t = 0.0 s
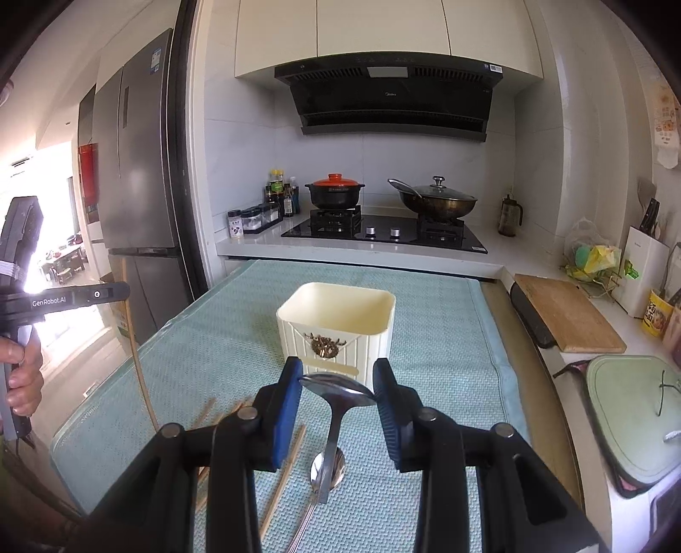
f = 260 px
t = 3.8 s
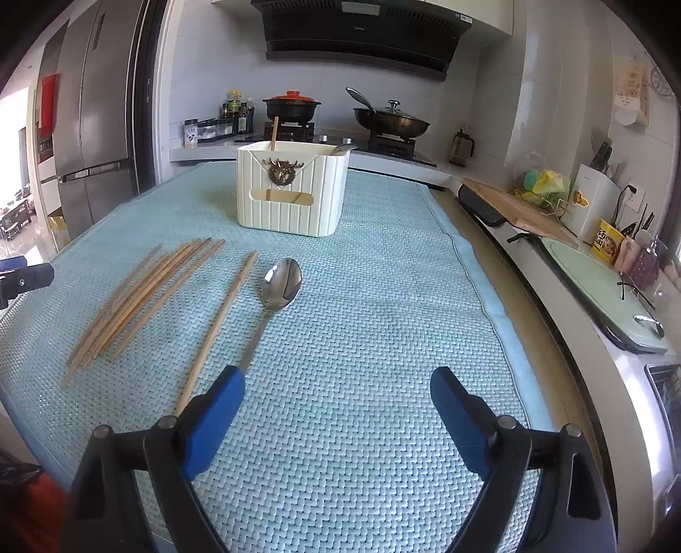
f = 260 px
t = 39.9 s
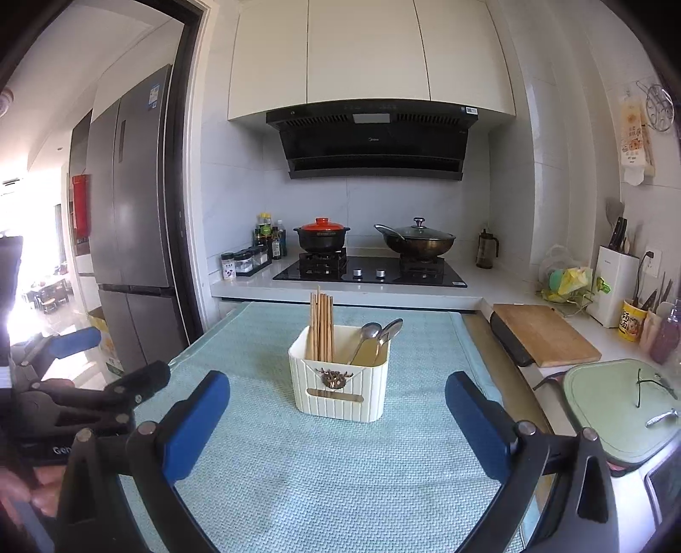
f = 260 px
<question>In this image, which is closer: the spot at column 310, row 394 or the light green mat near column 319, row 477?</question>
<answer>the light green mat near column 319, row 477</answer>
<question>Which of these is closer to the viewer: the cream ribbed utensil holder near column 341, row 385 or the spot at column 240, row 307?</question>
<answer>the cream ribbed utensil holder near column 341, row 385</answer>
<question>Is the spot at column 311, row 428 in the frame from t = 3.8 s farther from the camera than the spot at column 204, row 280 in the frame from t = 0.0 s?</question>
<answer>no</answer>
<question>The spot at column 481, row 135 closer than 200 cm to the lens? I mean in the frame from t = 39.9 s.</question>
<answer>yes</answer>
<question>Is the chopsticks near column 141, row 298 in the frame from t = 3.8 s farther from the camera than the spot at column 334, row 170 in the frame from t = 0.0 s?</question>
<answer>no</answer>
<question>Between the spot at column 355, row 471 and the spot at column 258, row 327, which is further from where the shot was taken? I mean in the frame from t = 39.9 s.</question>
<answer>the spot at column 258, row 327</answer>
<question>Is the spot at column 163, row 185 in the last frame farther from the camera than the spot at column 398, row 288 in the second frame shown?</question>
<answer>yes</answer>
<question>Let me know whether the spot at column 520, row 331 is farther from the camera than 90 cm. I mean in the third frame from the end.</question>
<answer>no</answer>
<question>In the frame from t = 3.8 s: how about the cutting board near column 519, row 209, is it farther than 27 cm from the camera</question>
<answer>yes</answer>
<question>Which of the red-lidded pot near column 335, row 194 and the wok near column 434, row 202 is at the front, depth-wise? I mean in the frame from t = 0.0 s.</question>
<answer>the wok</answer>
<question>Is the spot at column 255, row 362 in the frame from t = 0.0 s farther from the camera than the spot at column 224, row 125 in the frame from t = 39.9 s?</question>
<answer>no</answer>
